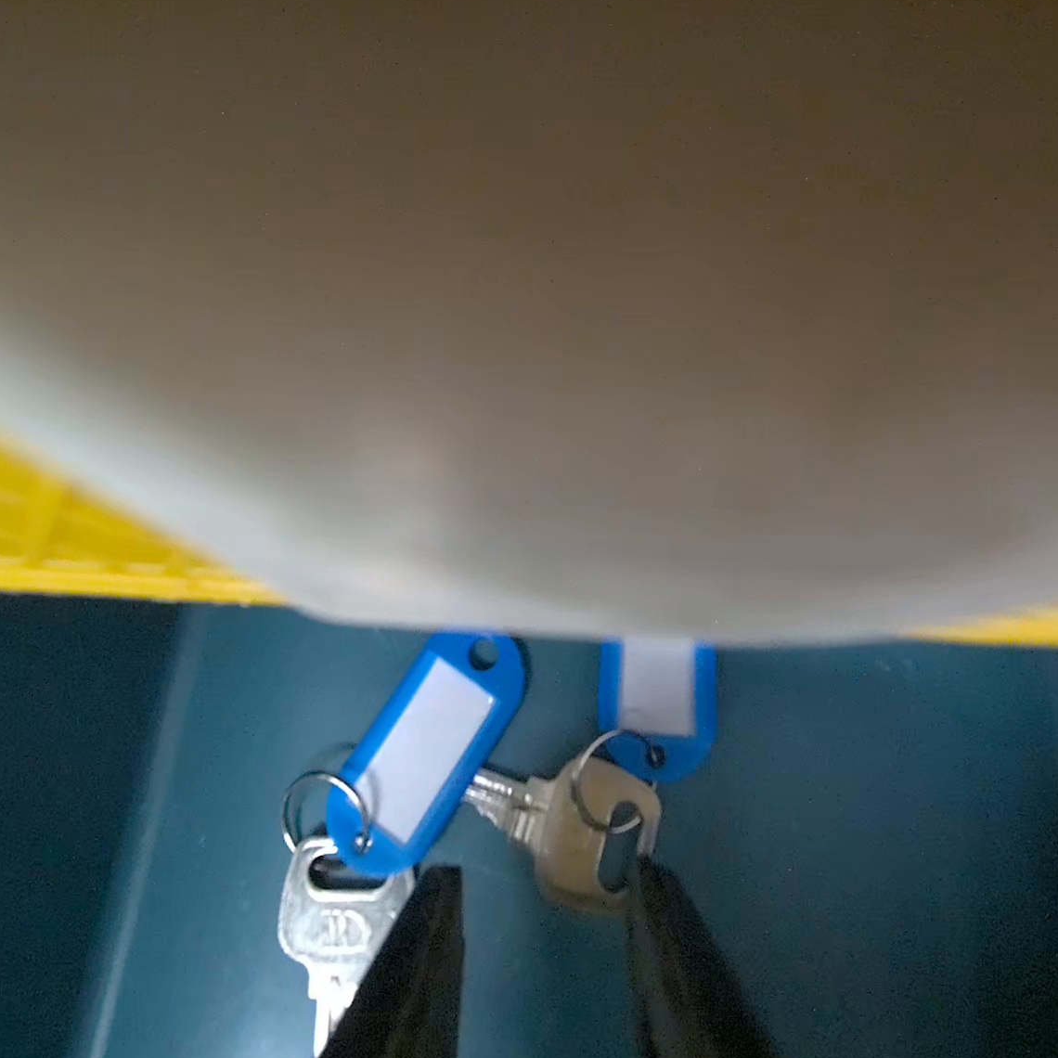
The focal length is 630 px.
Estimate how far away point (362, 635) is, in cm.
13.9
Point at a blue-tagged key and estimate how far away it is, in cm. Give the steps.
Pixel: (423, 750)
Endpoints: (377, 716), (470, 780)
Size in the image = sqrt((470 - 377)^2 + (780 - 716)^2) = 113 px
True size: about 2.3 cm
Distance from the camera = focal length * true size / size in the image = 630 * 2.3 / 113 = 12.8 cm
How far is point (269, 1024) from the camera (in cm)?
11.9
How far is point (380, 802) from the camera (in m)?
0.13
